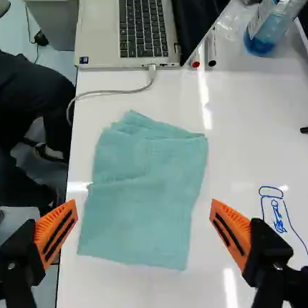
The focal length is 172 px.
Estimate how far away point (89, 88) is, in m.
0.349
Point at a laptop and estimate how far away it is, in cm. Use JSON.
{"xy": [129, 27], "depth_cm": 38.1}
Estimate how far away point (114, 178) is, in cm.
27.2
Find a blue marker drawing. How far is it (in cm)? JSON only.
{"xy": [277, 212], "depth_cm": 29.0}
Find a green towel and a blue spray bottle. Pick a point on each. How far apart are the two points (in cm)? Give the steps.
Green towel: pixel (145, 192), depth ≈ 26.3 cm
Blue spray bottle: pixel (269, 23), depth ≈ 32.6 cm
Difference in the image plane ≈ 40.4 cm
Depth difference = 32.6 - 26.3 = 6.3 cm
Total distance = √(difference in the image plane² + depth difference²) = √(40.4² + 6.3²) = 40.9 cm
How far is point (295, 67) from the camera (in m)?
0.380
